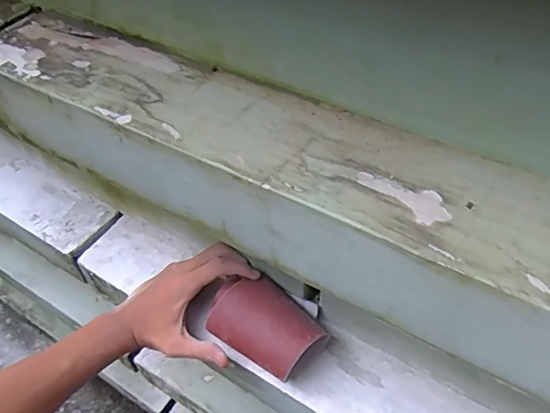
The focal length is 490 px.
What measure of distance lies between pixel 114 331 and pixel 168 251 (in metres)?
0.13

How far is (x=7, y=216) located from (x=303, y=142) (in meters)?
0.53

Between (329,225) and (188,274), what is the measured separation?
0.892ft

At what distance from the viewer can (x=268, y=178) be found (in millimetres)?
285

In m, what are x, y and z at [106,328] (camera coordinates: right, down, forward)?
(-0.174, 0.126, 0.504)

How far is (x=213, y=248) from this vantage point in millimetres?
517

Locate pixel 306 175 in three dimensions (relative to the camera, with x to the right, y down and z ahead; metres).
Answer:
(0.018, -0.018, 0.285)

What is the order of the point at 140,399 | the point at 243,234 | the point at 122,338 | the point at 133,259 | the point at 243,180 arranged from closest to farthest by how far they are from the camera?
the point at 243,180 → the point at 243,234 → the point at 122,338 → the point at 133,259 → the point at 140,399

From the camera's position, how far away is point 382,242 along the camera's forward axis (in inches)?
9.99

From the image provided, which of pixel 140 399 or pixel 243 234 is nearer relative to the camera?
pixel 243 234

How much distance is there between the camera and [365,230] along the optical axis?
25.6 cm

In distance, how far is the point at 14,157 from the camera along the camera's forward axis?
2.375ft

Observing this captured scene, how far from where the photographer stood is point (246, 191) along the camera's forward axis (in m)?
0.29

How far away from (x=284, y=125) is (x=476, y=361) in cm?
18.3

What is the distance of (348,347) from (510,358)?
0.849 feet

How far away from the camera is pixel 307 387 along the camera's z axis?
19.22 inches

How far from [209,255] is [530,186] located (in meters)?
0.33

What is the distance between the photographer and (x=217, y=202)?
32.4cm

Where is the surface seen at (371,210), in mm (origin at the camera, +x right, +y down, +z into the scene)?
(52, 2, 264)

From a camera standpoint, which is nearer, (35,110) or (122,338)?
(35,110)

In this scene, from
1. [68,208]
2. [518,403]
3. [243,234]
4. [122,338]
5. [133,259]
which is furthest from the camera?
[68,208]

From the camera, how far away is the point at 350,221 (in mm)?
260
